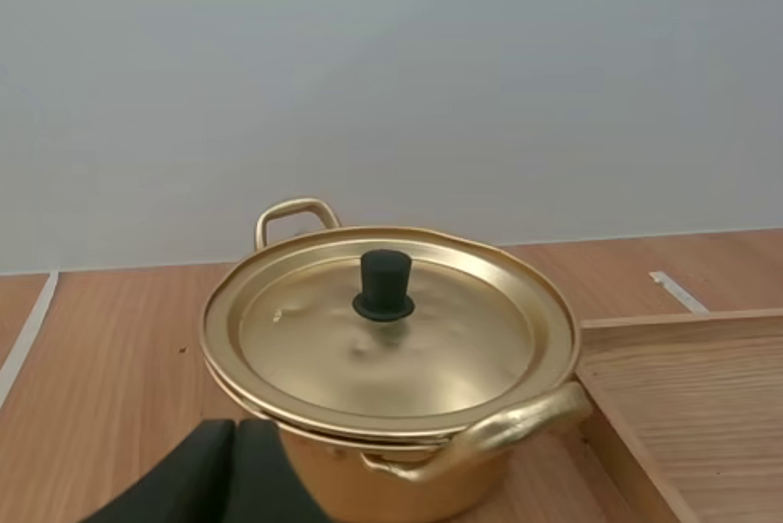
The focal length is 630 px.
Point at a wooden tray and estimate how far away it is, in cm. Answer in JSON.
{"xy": [699, 429], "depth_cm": 31.1}
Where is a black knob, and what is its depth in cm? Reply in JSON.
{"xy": [382, 300], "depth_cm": 27.9}
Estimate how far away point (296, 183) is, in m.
0.474
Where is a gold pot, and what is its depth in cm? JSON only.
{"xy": [403, 352], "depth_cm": 26.3}
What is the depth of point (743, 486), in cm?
27.9
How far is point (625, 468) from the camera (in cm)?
28.3
